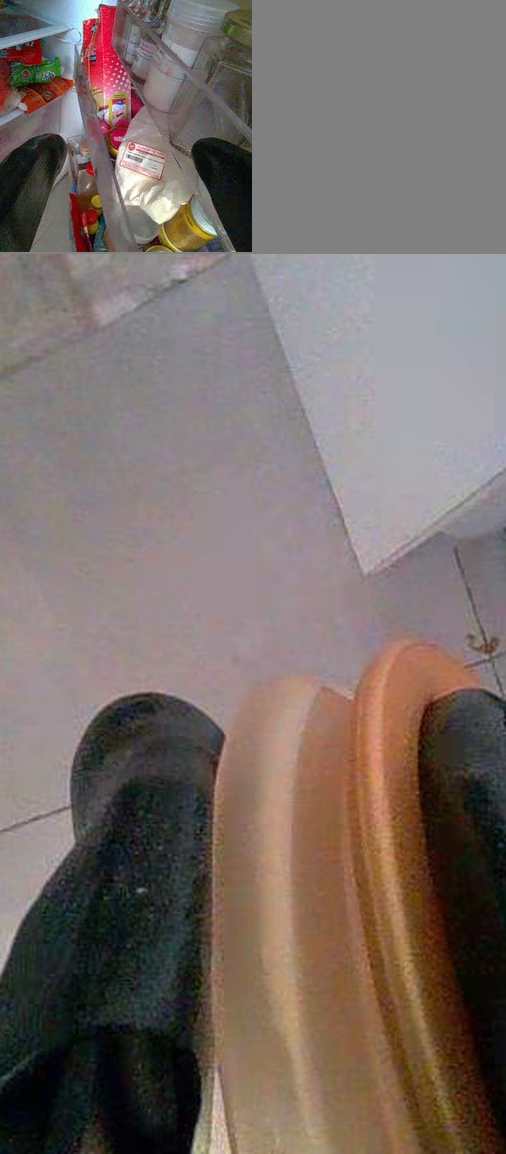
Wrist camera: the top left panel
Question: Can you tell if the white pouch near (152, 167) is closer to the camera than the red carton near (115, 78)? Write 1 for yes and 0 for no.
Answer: 1

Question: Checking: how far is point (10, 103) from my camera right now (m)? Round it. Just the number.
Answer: 0.56

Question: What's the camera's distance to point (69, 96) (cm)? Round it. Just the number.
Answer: 77

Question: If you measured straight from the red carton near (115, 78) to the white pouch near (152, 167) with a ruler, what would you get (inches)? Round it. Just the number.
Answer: 7

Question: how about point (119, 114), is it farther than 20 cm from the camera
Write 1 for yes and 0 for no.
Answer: 1

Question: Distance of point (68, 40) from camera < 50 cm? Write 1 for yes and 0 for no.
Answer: 0

